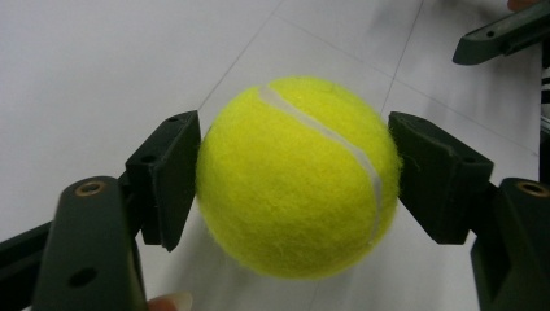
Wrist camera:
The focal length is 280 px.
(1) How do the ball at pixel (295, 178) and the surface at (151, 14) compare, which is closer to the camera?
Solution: ball at pixel (295, 178)
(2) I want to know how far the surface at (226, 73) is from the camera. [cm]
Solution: 16.2
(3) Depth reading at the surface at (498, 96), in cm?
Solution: 20.4
